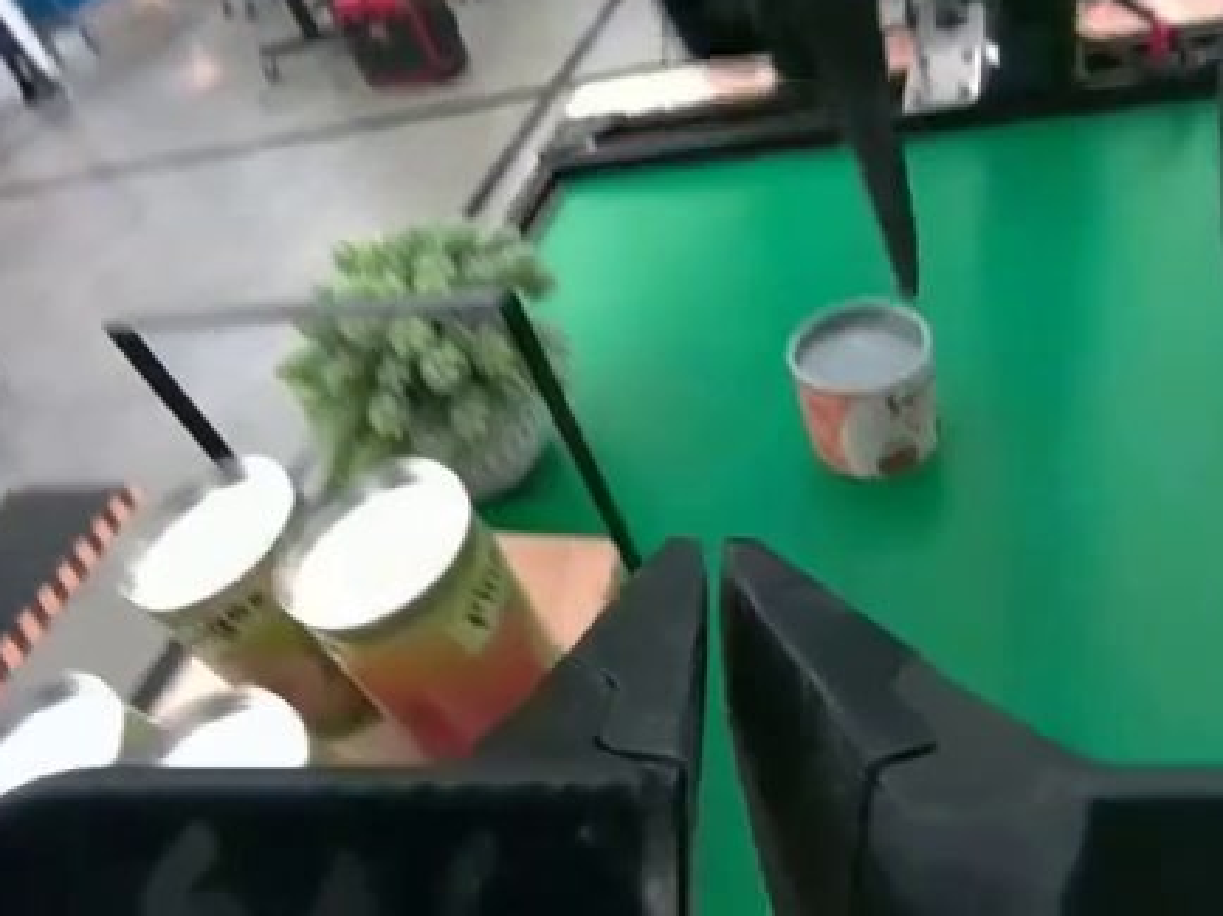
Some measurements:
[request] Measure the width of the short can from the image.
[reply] 5.9 cm
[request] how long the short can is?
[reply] 8.4 cm
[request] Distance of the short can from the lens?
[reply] 40.2 cm
